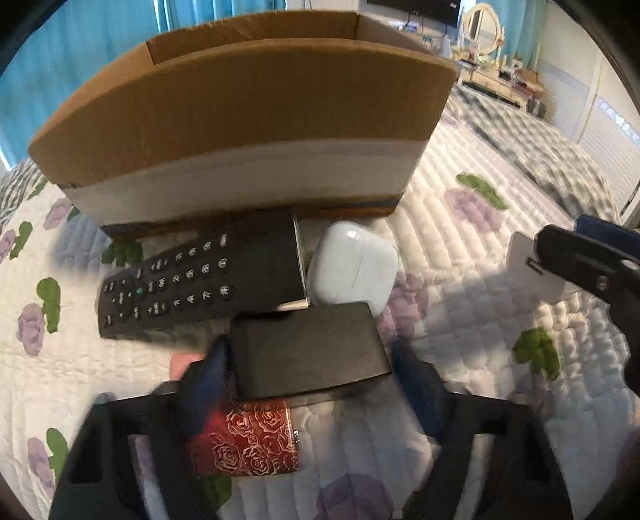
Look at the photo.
How much distance lies between the white earbud case @ <354, 267> and the black box @ <308, 352>, point to point?
A) 8 in
B) 4 in
C) 2 in
D) 1 in
C) 2 in
What's the distance to the red rose-patterned card @ <248, 440> from the camera position?
A) 6 in
B) 4 in
C) 1 in
D) 2 in
B) 4 in
I need to know: is the white earbud case @ <354, 267> nearer the camera than the black remote control @ <199, 280> is?
A) No
B) Yes
A) No
Tell me if the spot at <299, 429> is farther away than the spot at <393, 202>.
A) Yes
B) No
B) No
Need depth of the black box @ <308, 352> from the camera.
A) 4 in
B) 5 in
A) 4 in
How far is the spot at <373, 337> from where the picture was taken?
A) 2 in
B) 8 in
C) 4 in
D) 1 in
C) 4 in
Need the closer of the spot at <288, 101> and the spot at <127, 372> to the camera.
A) the spot at <127, 372>
B) the spot at <288, 101>
B) the spot at <288, 101>
Checking: how far is the black remote control @ <199, 280> from the spot at <373, 337>?
A) 3 in
B) 2 in
A) 3 in
